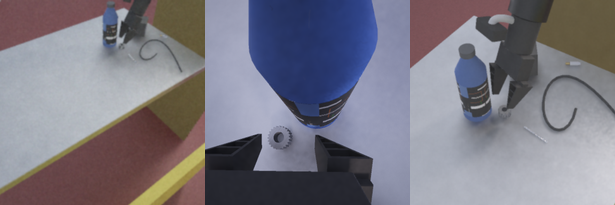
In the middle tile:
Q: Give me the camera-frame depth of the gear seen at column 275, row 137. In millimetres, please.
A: ~166 mm
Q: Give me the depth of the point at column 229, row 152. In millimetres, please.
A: ~96 mm
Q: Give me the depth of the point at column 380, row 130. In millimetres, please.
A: ~168 mm
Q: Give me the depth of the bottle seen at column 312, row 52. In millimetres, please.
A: ~46 mm
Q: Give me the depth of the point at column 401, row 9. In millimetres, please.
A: ~218 mm
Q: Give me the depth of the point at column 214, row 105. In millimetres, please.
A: ~197 mm
